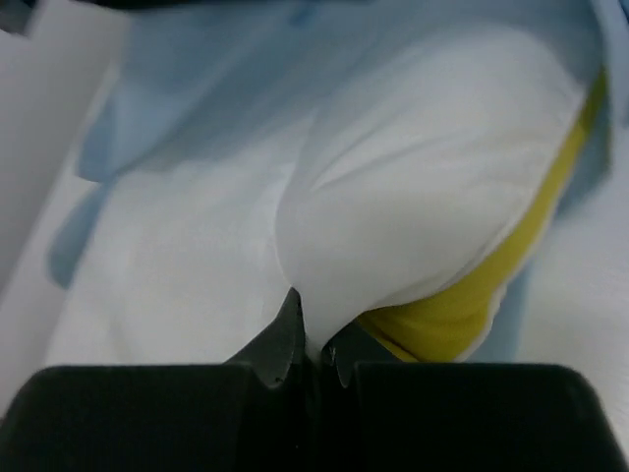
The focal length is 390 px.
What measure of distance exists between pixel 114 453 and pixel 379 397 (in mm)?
22

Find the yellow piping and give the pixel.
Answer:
(463,306)

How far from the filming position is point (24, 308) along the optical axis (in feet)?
1.641

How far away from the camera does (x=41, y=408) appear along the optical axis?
3.2 cm

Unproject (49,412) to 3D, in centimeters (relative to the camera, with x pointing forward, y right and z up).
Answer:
(3.2, -2.2, -1.4)

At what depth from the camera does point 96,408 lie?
0.104 ft

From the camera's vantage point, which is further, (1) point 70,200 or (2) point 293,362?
(1) point 70,200

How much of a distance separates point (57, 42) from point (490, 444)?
0.791 metres

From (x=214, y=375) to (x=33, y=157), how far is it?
77.6 centimetres

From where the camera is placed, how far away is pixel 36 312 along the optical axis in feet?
1.565

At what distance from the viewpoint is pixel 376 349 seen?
87 millimetres

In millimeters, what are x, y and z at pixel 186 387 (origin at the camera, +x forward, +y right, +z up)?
(33, -11, -13)

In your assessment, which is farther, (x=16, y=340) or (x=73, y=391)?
(x=16, y=340)

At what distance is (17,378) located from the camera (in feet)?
1.476

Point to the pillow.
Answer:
(432, 177)

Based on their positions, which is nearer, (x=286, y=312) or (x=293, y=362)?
(x=293, y=362)

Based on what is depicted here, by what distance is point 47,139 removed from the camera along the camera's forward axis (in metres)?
0.642

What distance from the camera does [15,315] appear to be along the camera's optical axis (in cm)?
51.0
